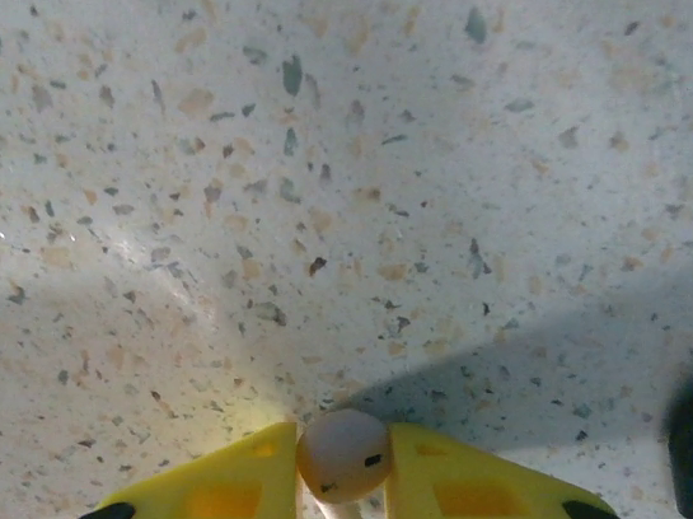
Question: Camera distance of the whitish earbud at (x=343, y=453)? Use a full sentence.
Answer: Looking through the camera, the whitish earbud at (x=343, y=453) is about 8.4 cm away.

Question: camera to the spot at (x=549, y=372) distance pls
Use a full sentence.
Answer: The spot at (x=549, y=372) appears at a camera distance of 8.9 cm.

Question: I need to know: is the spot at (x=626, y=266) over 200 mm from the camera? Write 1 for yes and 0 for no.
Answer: 0

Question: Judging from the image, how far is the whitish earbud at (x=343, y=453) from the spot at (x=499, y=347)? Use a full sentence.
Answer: The distance of the whitish earbud at (x=343, y=453) from the spot at (x=499, y=347) is about 3.2 cm.

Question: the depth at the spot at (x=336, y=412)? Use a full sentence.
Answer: Along the camera's viewing axis, the spot at (x=336, y=412) is 8.9 cm out.

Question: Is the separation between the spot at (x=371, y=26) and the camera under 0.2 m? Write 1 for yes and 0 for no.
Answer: 1

